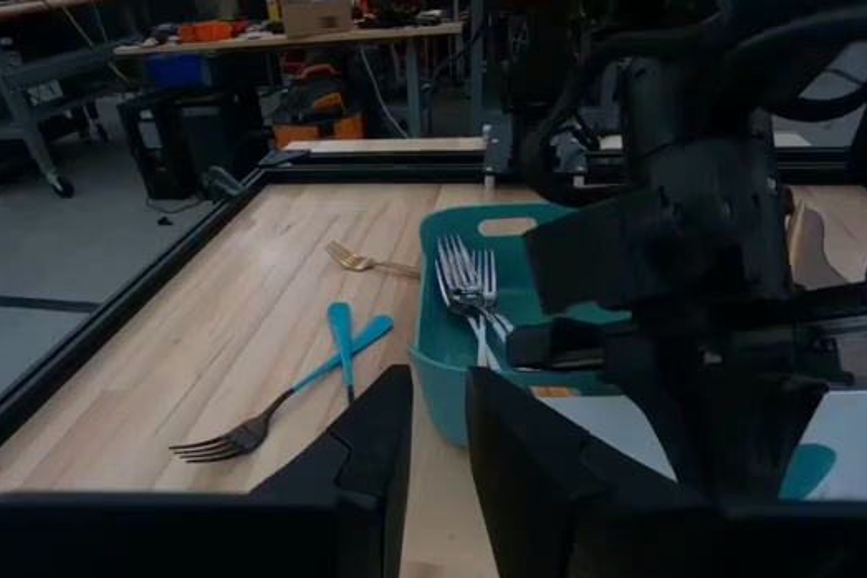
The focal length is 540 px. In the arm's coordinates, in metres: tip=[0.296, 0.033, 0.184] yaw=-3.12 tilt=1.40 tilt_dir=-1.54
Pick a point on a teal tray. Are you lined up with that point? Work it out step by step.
Teal tray: at (444, 348)
Spot straight below the gripper: below the picture
Offset right in the picture ~ 0.014 m
Offset up in the picture ~ 0.256 m
Picture right, in the arm's axes = (cos(yaw), sin(yaw)) = (cos(-3.12), sin(-3.12)) = (-1.000, -0.022)
Picture up, in the arm's axes = (-sin(yaw), cos(yaw)) = (0.022, -1.000)
Move = offset right * picture right + offset up * picture up = 0.014 * (-1.000, -0.022) + 0.256 * (0.022, -1.000) = (-0.008, -0.256) m
Target = tip + move = (0.296, 0.033) + (-0.008, -0.256) = (0.288, -0.223) m
Distance to move = sqrt((-0.008)**2 + (-0.256)**2) = 0.256 m
Lined up (within 0.02 m)? 0.256 >= 0.02, so no
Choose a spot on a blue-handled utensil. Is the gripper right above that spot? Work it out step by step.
Blue-handled utensil: at (230, 446)
Spot straight below the gripper: below the picture
Offset right in the picture ~ -0.134 m
Offset up in the picture ~ 0.176 m
Picture right, in the arm's axes = (cos(yaw), sin(yaw)) = (cos(-3.12), sin(-3.12)) = (-1.000, -0.022)
Picture up, in the arm's axes = (-sin(yaw), cos(yaw)) = (0.022, -1.000)
Move = offset right * picture right + offset up * picture up = -0.134 * (-1.000, -0.022) + 0.176 * (0.022, -1.000) = (0.138, -0.173) m
Target = tip + move = (0.296, 0.033) + (0.138, -0.173) = (0.434, -0.140) m
Distance to move = sqrt(0.138**2 + (-0.173)**2) = 0.221 m
Lined up (within 0.02 m)? 0.221 >= 0.02, so no
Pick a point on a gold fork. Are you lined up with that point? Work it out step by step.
Gold fork: at (351, 262)
Spot straight below the gripper: below the picture
Offset right in the picture ~ -0.069 m
Offset up in the picture ~ 0.413 m
Picture right, in the arm's axes = (cos(yaw), sin(yaw)) = (cos(-3.12), sin(-3.12)) = (-1.000, -0.022)
Picture up, in the arm's axes = (-sin(yaw), cos(yaw)) = (0.022, -1.000)
Move = offset right * picture right + offset up * picture up = -0.069 * (-1.000, -0.022) + 0.413 * (0.022, -1.000) = (0.078, -0.411) m
Target = tip + move = (0.296, 0.033) + (0.078, -0.411) = (0.374, -0.378) m
Distance to move = sqrt(0.078**2 + (-0.411)**2) = 0.418 m
Lined up (within 0.02 m)? 0.418 >= 0.02, so no
